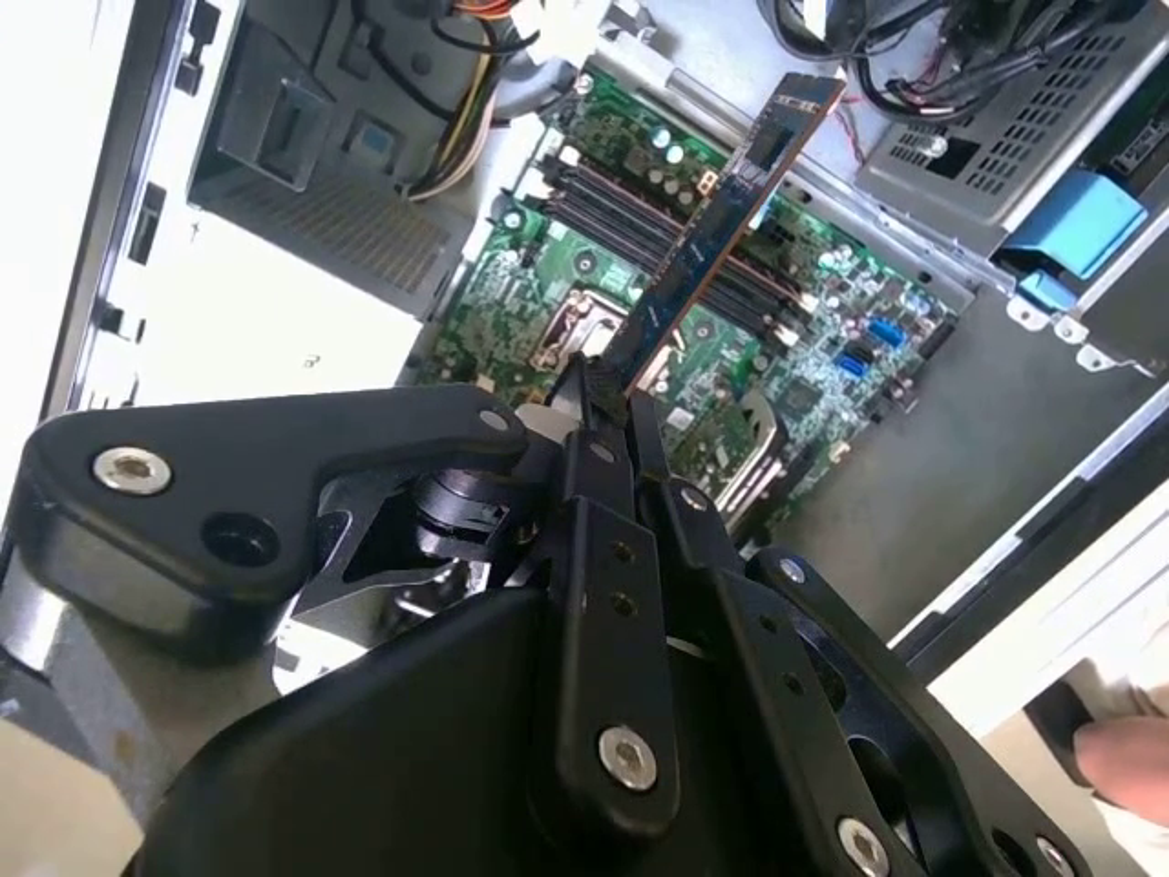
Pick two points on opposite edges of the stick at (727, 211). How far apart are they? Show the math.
Actual size: about 7.5 cm
Edge pixels: (620, 373), (817, 77)
Apparent size = sqrt((817 - 620)^2 + (373 - 77)^2) = 356 px
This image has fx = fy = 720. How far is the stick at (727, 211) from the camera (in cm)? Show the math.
Depth = focal length * actual size / apparent size = 720 * 7.5 / 356 = 15.2 cm
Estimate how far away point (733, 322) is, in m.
0.390
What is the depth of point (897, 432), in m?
0.404
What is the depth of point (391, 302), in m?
0.246
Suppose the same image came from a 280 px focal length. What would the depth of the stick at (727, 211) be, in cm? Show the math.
Depth = focal length * actual size / apparent size = 280 * 7.5 / 356 = 5.9 cm
